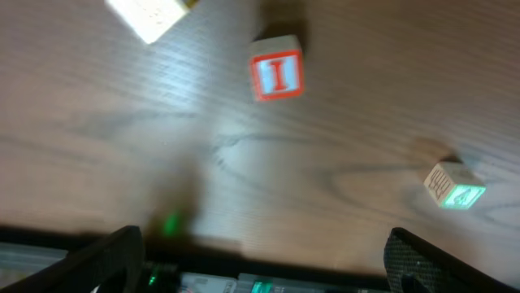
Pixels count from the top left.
Could you tell me how far to the left or right the plain wood block at (456, 187) is from the fingers (m)?
Answer: Right 0.166 m
How far must I push the gripper forward so the fingertips line up with the plain wood block at (456, 187) (m)?
Answer: 0.115 m
